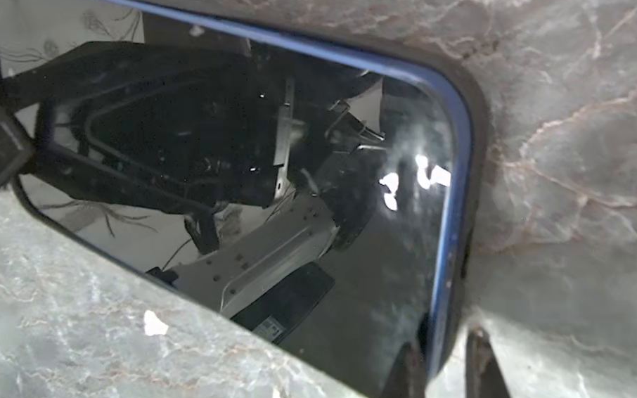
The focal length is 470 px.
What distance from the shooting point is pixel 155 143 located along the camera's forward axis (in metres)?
0.136

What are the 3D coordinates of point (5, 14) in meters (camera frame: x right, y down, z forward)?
(-0.085, -0.050, 0.154)

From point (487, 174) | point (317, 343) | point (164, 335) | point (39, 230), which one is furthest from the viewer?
point (39, 230)

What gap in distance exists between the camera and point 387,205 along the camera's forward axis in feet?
0.320

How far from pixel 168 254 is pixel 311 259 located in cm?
5.0

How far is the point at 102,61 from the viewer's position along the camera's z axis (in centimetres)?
13.7

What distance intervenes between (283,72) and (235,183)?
0.102 feet

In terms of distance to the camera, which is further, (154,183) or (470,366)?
(154,183)

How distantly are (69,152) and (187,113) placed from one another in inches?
1.94

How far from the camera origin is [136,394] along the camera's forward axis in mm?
202

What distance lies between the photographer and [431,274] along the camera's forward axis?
0.097 meters

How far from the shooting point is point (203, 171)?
0.129 metres

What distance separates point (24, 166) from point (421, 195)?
0.430 ft

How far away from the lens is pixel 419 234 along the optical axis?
0.313 feet

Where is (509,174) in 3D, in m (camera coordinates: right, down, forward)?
(0.040, -0.004, 0.096)

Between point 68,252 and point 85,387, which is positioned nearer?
point 68,252

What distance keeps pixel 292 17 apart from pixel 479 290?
0.074 meters

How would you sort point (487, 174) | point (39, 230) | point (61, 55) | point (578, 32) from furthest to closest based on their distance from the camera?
point (39, 230) > point (61, 55) > point (487, 174) > point (578, 32)

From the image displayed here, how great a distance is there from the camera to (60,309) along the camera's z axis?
0.212 meters

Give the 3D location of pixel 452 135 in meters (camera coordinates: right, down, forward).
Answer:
(0.025, -0.011, 0.085)

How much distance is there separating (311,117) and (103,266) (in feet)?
0.374

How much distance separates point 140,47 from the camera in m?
0.127

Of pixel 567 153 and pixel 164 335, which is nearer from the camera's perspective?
pixel 567 153
